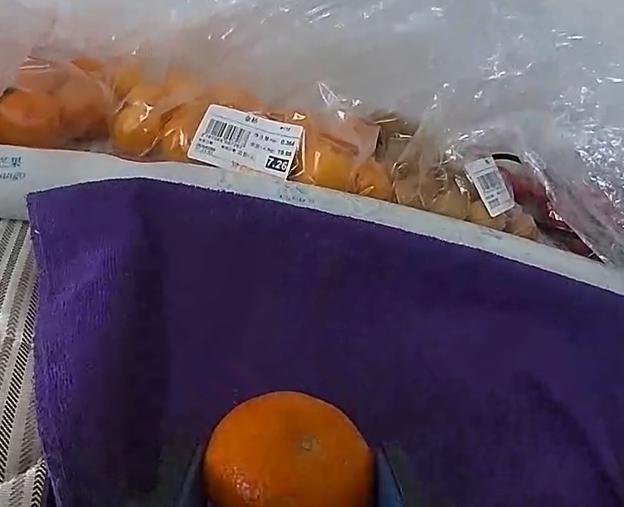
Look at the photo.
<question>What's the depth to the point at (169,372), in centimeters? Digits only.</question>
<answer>17.0</answer>
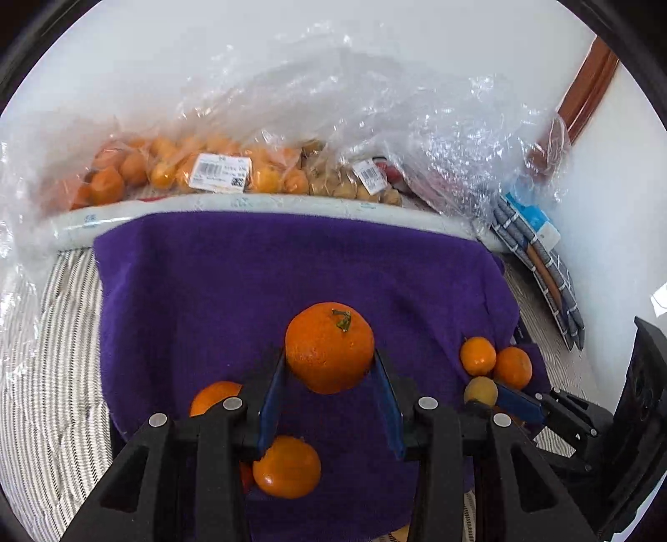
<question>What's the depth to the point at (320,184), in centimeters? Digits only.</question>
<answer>24.3</answer>
